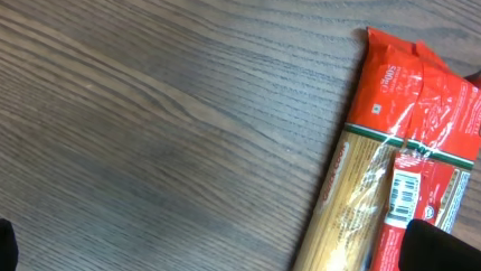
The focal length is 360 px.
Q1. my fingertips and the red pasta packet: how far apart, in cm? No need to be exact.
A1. 19 cm

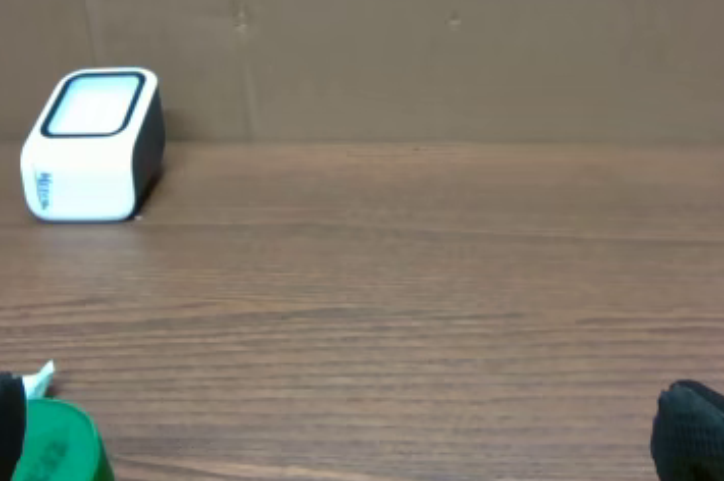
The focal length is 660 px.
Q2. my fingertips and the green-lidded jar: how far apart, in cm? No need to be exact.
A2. 15 cm

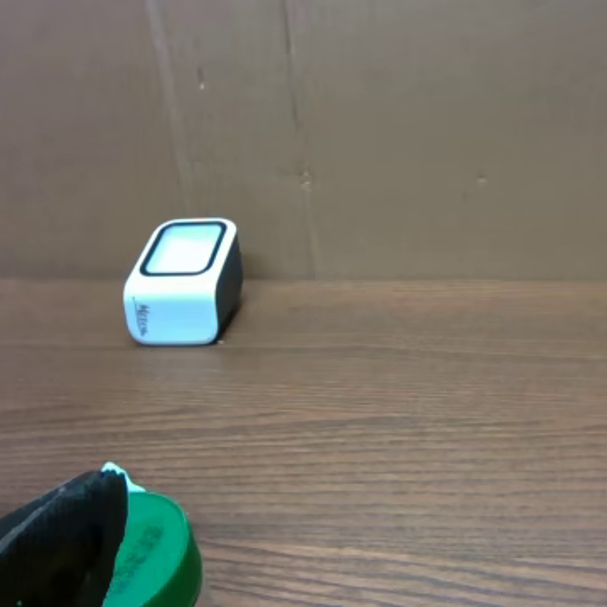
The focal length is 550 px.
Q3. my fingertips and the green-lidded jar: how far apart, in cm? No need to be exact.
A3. 16 cm

